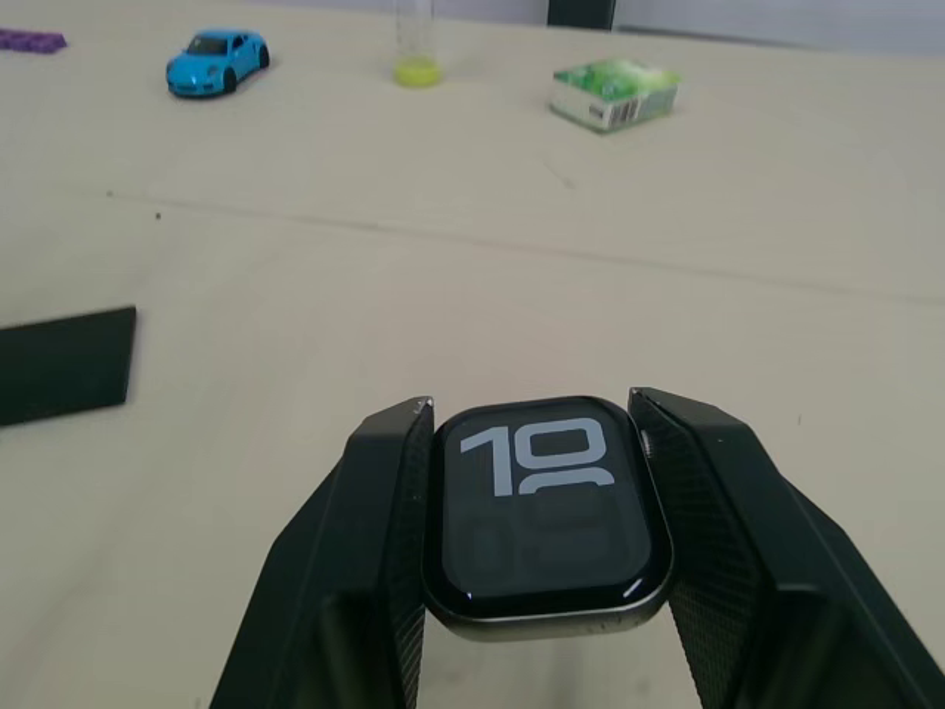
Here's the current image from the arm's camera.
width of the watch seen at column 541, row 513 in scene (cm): 3.3
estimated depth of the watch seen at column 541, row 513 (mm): 81
